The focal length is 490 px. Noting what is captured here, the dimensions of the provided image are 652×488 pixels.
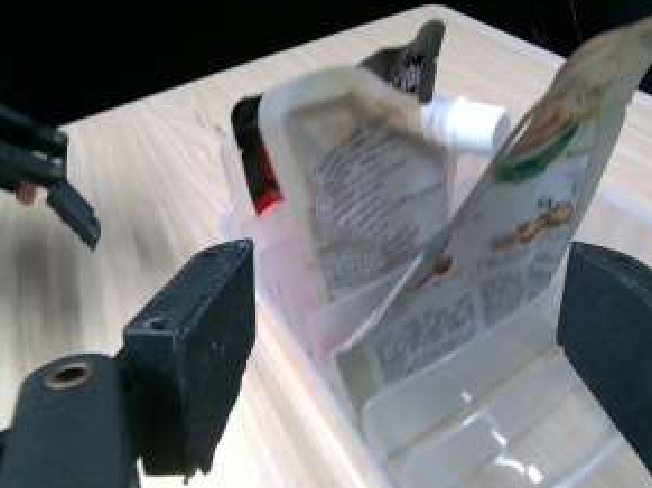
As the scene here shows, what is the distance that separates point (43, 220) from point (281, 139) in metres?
0.326

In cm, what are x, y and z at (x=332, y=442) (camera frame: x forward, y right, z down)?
(24.2, 0.4, 9.8)

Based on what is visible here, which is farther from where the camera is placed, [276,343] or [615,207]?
[276,343]

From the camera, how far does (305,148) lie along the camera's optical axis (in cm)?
17.2

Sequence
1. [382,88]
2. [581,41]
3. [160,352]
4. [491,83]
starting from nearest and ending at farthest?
[160,352]
[382,88]
[491,83]
[581,41]

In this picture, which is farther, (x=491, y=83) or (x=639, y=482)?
(x=491, y=83)

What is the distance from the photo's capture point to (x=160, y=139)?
0.472 metres

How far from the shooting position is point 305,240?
0.197m

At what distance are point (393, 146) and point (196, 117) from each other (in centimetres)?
34.7

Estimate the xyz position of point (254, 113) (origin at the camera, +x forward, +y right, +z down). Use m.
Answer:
(0.201, -0.029, -0.054)

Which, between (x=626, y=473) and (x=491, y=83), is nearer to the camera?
(x=626, y=473)

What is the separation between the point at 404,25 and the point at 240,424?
0.513 metres

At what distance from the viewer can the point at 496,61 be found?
49.5 centimetres

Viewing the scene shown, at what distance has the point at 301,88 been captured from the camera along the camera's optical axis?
0.159m

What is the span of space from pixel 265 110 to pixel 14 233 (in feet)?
1.105

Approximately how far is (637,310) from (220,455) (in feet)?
0.729

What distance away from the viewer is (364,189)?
200mm

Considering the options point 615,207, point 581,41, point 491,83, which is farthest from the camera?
point 581,41

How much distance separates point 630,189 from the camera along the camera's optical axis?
0.334 metres

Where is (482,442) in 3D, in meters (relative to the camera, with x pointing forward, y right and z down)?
(0.207, 0.068, 0.086)

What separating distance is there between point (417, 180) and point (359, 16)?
1.037m

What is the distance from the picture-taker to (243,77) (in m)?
0.543

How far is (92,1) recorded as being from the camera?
852mm
